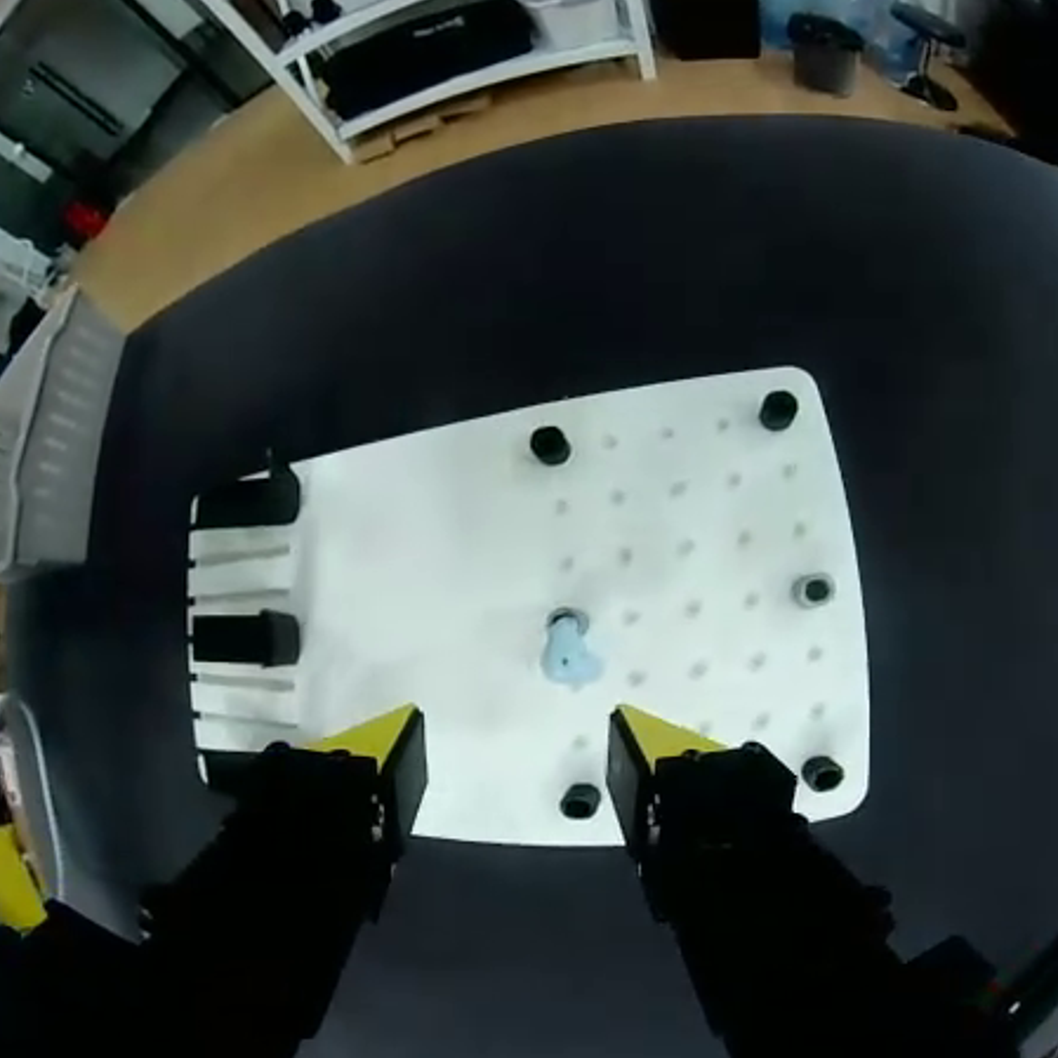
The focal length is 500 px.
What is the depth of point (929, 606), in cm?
13.6
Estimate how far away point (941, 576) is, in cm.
13.6
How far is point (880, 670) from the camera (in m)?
0.138
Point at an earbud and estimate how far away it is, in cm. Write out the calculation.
Pixel: (569, 653)
Edges: (572, 609), (572, 686)
Span in the image = 686 - 609 = 77 px
Real span ≈ 2.6 cm
Depth = focal length * real span / span in the image = 500 * 2.6 / 77 = 16.9 cm
